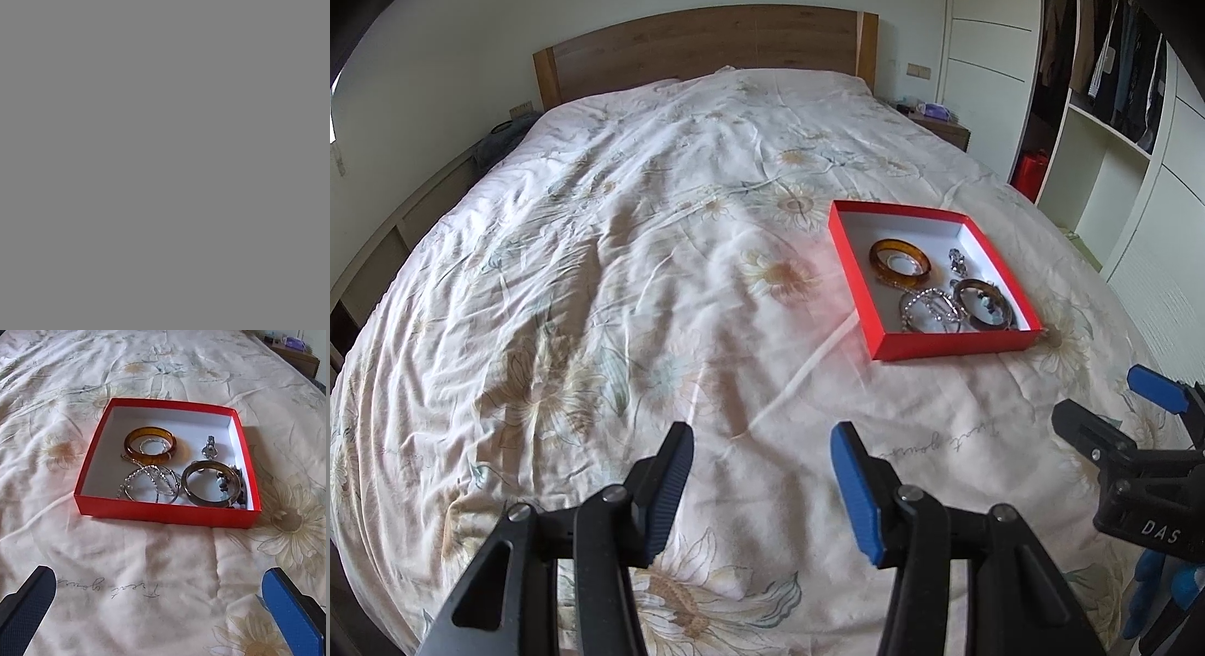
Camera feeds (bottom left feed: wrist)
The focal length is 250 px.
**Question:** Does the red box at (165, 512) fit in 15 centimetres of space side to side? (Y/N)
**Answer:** N

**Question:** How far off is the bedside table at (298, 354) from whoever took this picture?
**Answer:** roughly 130.9 centimetres

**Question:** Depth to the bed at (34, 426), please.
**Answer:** roughly 40.6 centimetres

